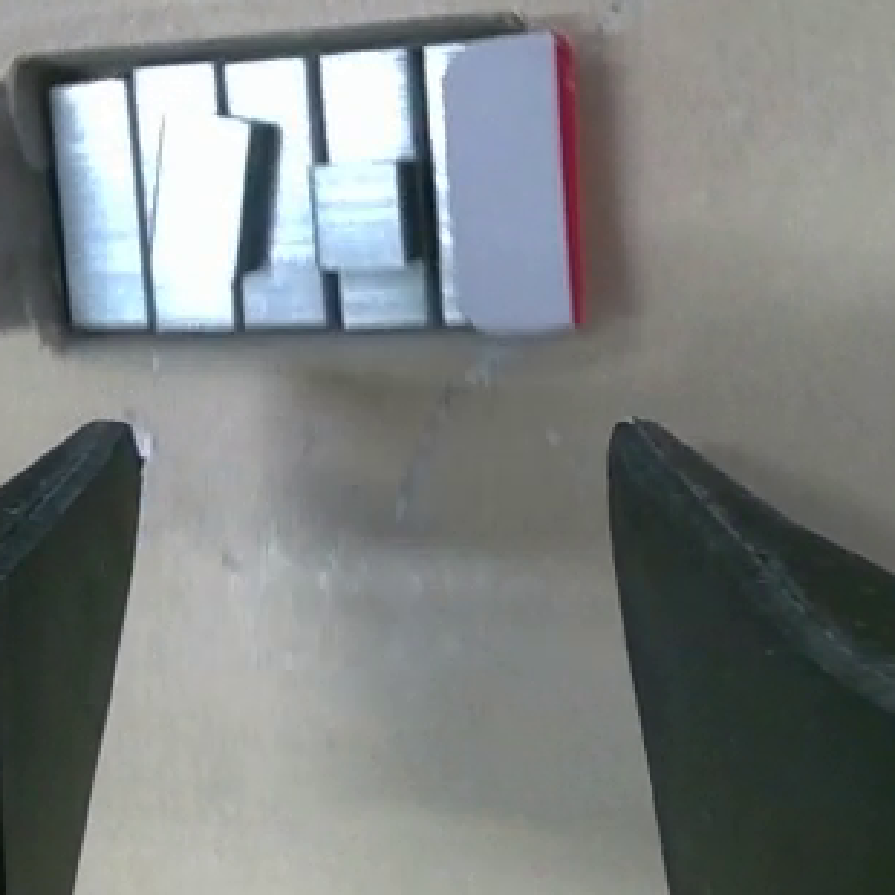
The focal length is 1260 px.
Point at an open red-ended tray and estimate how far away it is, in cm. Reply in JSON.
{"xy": [509, 186], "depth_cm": 14.7}
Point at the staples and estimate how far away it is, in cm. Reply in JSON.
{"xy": [249, 200], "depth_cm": 16.1}
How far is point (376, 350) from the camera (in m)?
0.170
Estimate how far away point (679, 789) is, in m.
0.116
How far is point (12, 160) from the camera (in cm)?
16.5
